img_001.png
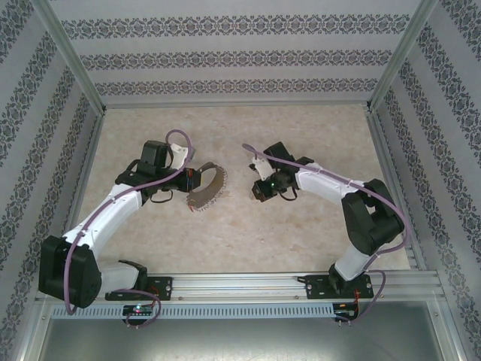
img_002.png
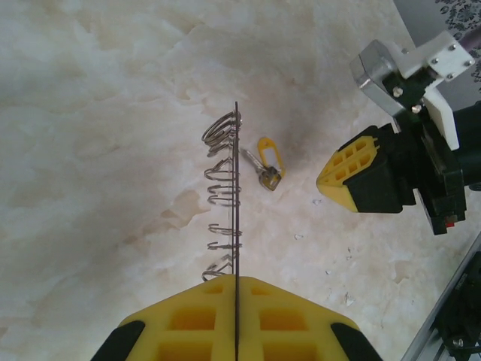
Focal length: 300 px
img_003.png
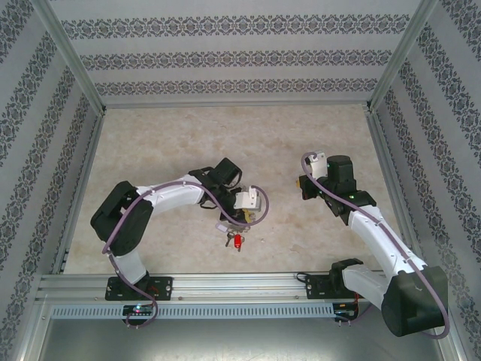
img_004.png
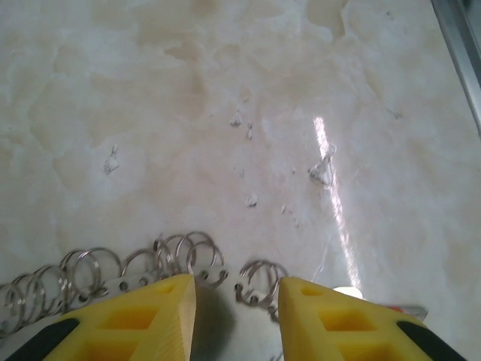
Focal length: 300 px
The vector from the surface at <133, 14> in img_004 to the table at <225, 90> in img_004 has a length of 7.7 cm.
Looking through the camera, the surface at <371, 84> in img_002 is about 18.4 cm away.
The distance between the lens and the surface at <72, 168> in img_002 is 22.4 cm.
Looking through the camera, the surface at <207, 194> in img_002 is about 27.5 cm away.
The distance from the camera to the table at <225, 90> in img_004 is 17.3 cm.
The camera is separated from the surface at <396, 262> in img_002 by 38.9 cm.
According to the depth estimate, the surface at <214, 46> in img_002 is 32.3 cm from the camera.
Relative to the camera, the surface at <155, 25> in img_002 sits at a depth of 29.2 cm.
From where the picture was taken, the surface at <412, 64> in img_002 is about 17.1 cm away.
